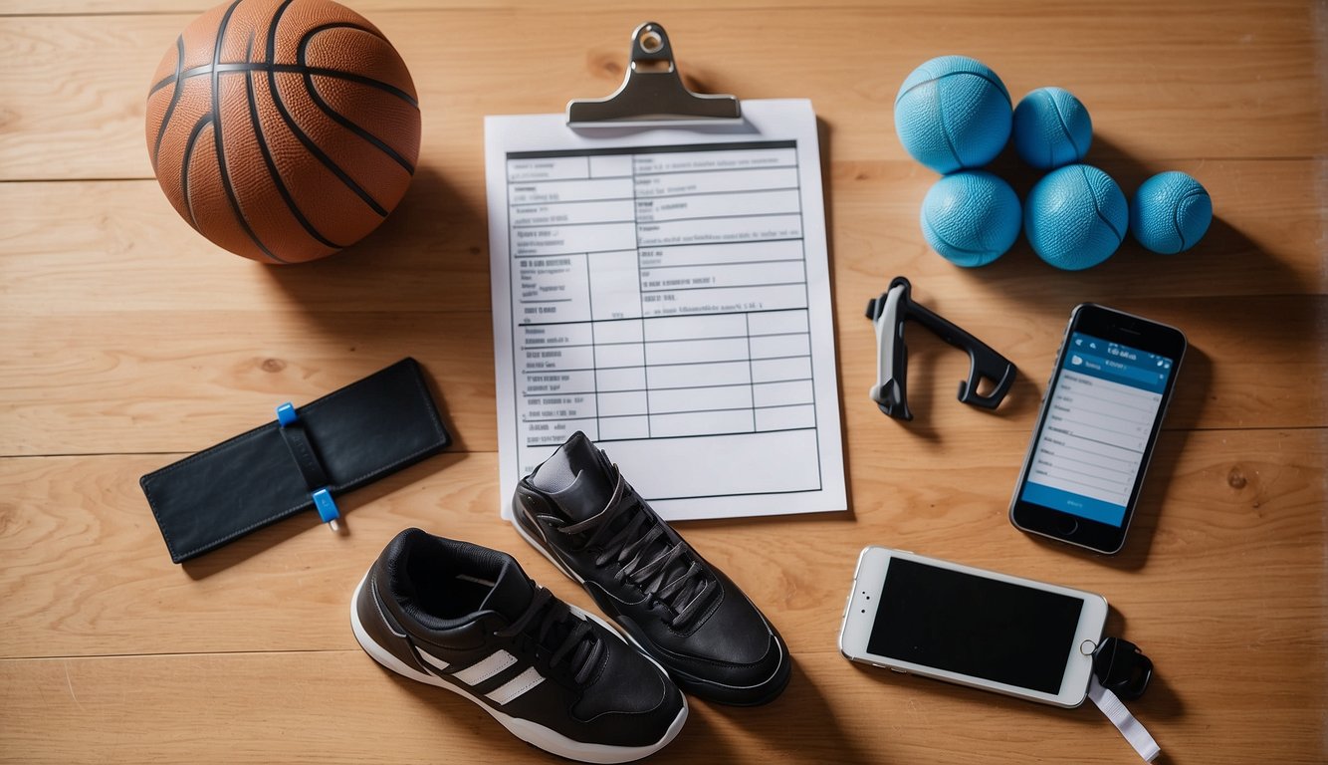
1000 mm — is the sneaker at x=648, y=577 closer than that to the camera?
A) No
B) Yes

B

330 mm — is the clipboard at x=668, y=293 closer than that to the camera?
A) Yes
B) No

B

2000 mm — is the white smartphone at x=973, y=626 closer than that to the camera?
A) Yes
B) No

A

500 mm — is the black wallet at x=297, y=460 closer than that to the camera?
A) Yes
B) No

B

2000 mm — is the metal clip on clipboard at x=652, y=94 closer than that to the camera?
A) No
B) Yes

B

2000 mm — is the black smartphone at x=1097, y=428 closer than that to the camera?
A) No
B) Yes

B

